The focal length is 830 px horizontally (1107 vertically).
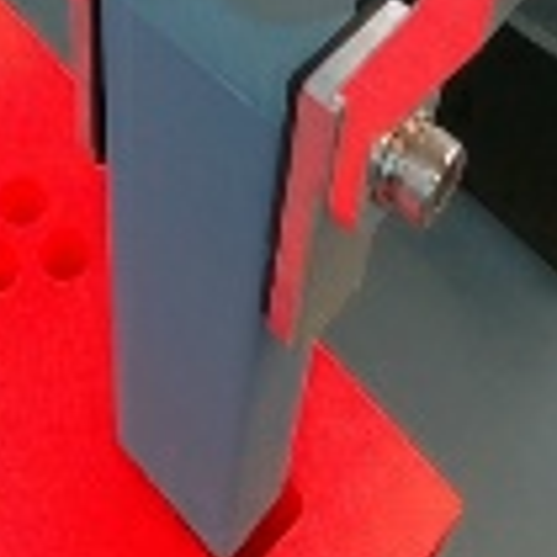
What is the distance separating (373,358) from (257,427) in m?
0.14

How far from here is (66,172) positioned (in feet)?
0.80

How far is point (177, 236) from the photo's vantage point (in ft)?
0.46

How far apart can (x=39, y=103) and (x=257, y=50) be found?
0.503 ft

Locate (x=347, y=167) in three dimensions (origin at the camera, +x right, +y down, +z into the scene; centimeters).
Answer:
(0.9, -1.1, 11.5)

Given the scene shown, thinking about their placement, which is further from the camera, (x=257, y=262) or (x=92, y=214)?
(x=92, y=214)

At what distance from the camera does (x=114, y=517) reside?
0.635 ft

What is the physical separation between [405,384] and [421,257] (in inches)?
1.79

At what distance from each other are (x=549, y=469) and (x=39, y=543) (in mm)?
172

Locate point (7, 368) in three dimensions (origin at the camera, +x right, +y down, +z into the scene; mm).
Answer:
(-70, 17, 208)

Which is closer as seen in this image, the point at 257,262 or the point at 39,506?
the point at 257,262

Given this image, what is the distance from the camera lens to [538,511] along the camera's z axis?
10.80 inches

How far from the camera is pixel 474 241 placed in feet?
1.08

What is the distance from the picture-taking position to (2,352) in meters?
0.21

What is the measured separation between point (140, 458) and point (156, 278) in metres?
0.05

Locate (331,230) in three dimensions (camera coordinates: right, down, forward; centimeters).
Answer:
(0.8, -0.5, 12.7)

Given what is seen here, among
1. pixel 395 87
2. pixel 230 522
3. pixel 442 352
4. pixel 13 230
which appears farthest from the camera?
pixel 442 352

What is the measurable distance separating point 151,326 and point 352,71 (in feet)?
0.21

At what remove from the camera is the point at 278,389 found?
0.16 meters

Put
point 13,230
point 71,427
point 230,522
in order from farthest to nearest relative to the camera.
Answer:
1. point 13,230
2. point 71,427
3. point 230,522

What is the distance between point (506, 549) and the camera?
26.5 cm

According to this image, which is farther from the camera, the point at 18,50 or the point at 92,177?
the point at 18,50

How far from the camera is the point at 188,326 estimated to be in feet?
0.49
